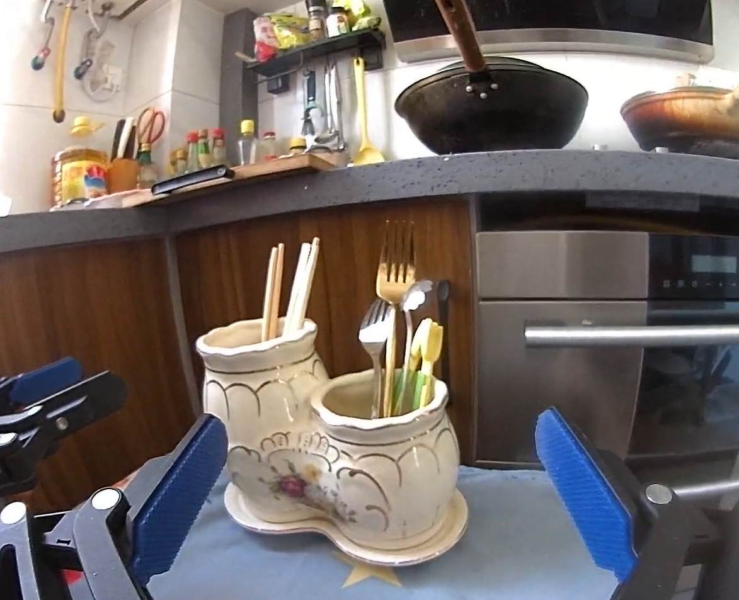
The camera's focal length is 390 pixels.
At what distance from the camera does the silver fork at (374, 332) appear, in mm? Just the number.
268
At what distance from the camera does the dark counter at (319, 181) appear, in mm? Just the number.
438
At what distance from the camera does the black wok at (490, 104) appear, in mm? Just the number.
511
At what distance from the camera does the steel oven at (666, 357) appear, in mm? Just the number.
350
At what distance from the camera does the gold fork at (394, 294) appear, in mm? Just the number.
272
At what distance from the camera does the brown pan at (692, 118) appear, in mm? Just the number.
427
